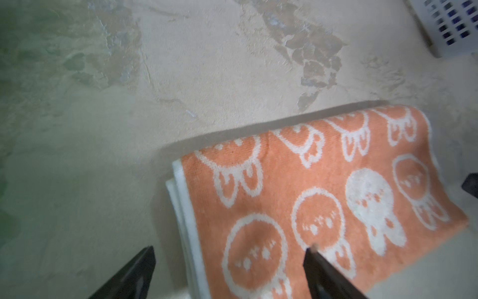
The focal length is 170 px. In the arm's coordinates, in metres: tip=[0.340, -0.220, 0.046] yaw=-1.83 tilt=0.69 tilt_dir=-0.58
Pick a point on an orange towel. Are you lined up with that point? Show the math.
Orange towel: at (336, 182)
Where the gripper would land if lowered straight down: (220, 231)
Error right in the picture ≈ 0.109 m
Error up in the picture ≈ 0.028 m
Picture right, in the arm's axes = (cos(yaw), sin(yaw)) = (cos(-1.83), sin(-1.83)) = (-0.256, -0.967)
Picture up, in the arm's axes = (-sin(yaw), cos(yaw)) = (0.967, -0.256)
Move = error right × picture right + error up × picture up = 0.109 × (-0.256, -0.967) + 0.028 × (0.967, -0.256) = (-0.001, -0.113) m
Target = tip + move = (0.340, -0.220) + (-0.001, -0.113) = (0.339, -0.333) m
Length of the move = √((-0.001)² + (-0.113)²) = 0.113 m
Lined up (within 0.02 m)? 0.113 ≥ 0.02, so no
